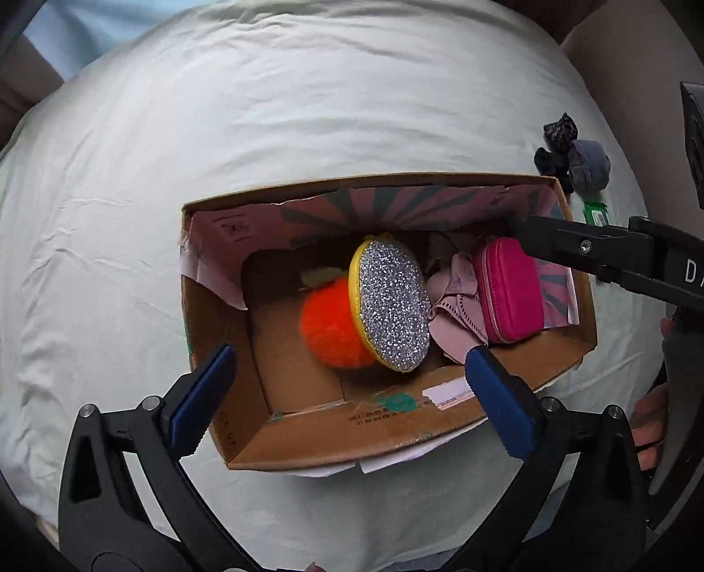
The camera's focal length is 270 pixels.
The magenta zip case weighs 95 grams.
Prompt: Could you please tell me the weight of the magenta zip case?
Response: 95 grams

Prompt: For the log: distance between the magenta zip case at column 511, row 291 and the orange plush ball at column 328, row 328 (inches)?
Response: ~6.3 in.

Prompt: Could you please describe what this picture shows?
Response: A gripper with blue pads is positioned over an open cardboard box on a pale sheet, with a fluffy orange ball, a glittery silver item with a yellow edge, some pink fabric and a magenta zip case inside the box.

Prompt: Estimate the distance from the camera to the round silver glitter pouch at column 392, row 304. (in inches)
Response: ~7.2 in.

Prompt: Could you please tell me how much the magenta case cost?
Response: I'm sorry, but the photo doesn't show its price.

